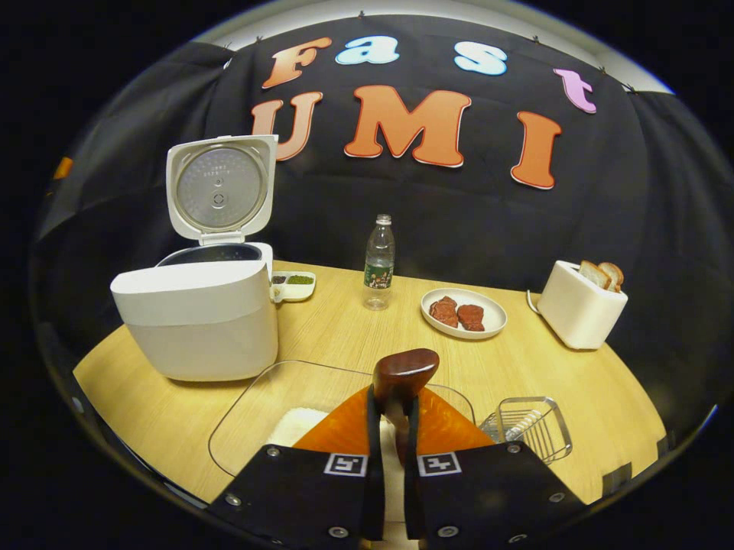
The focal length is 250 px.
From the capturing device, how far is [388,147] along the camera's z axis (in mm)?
641

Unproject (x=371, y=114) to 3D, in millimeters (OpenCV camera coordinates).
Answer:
(-2, -554, 602)

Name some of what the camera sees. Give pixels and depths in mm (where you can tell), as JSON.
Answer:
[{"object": "rice cooker", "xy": [197, 316], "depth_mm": 221}, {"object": "glass dish", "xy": [258, 405]}, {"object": "wooden spoon", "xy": [402, 375], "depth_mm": 97}]

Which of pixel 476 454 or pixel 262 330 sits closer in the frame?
pixel 476 454

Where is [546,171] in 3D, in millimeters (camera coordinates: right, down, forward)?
(538, -370, 546)

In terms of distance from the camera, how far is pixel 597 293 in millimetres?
308

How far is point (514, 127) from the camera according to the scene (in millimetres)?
515

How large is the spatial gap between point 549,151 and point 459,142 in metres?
0.297

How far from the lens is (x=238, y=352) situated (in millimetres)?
266

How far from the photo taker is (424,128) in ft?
1.941

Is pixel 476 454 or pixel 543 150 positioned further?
pixel 543 150

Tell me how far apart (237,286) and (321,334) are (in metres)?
0.240

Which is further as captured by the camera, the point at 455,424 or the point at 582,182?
the point at 582,182

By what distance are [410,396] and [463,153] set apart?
2.390ft

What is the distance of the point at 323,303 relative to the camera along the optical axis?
565mm

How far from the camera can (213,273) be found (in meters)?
0.246

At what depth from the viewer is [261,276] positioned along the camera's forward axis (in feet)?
0.912

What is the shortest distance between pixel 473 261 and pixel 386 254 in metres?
0.368
